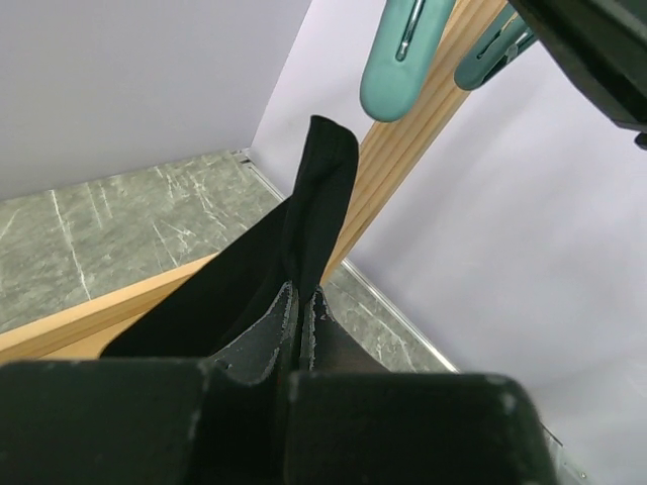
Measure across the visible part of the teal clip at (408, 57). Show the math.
Physical size: about 1.4 cm
Endpoints: (373, 43), (429, 65)
Apparent size = sqrt((429 - 373)^2 + (65 - 43)^2) = 60 px
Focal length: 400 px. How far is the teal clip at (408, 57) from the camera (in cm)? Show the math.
Distance from the camera = focal length * physical size / apparent size = 400 * 1.4 / 60 = 9.3 cm
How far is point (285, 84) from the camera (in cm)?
72.8
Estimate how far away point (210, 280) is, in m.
0.176
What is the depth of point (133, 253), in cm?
53.4
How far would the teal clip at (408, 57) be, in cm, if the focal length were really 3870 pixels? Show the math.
Distance from the camera = focal length * physical size / apparent size = 3870 * 1.4 / 60 = 90.3 cm
